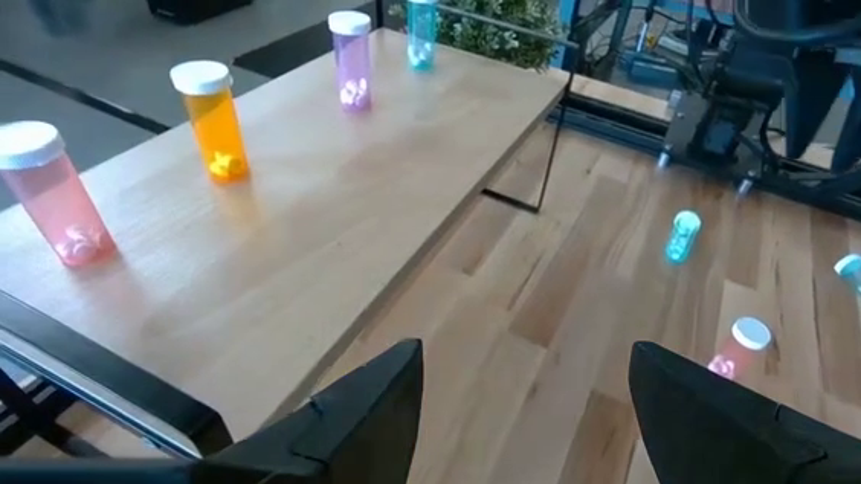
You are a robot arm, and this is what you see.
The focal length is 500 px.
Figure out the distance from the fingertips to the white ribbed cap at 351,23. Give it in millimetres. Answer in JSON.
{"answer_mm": 306}
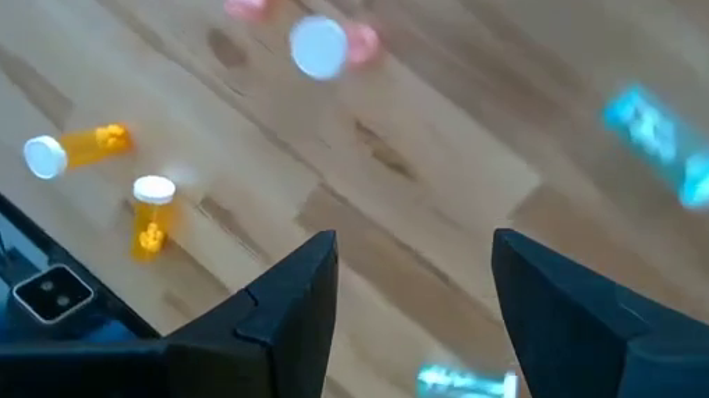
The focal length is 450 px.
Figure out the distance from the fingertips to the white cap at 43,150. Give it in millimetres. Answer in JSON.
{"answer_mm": 278}
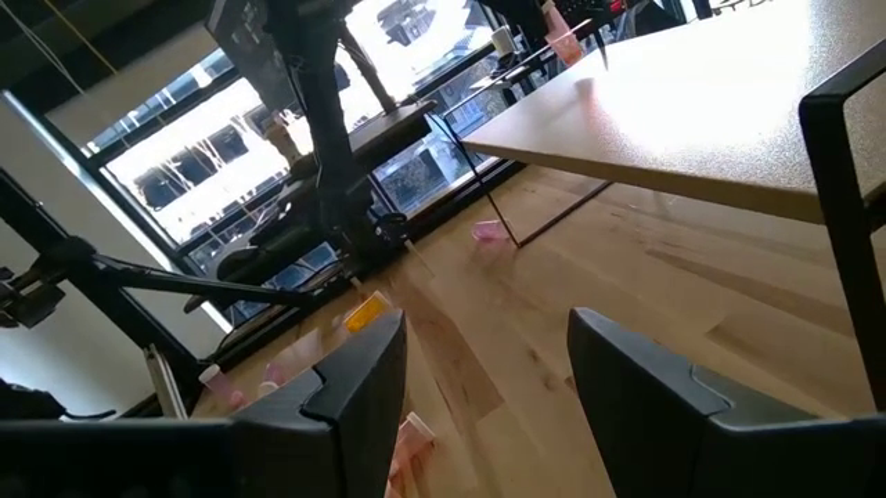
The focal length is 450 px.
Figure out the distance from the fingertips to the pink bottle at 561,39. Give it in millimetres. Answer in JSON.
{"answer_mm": 426}
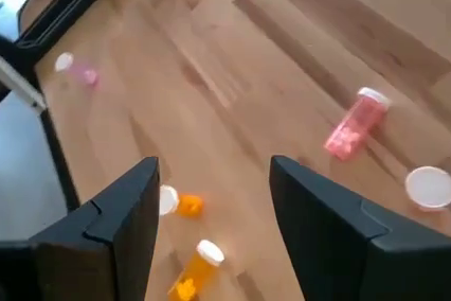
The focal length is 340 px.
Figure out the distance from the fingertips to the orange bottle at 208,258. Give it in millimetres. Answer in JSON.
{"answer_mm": 247}
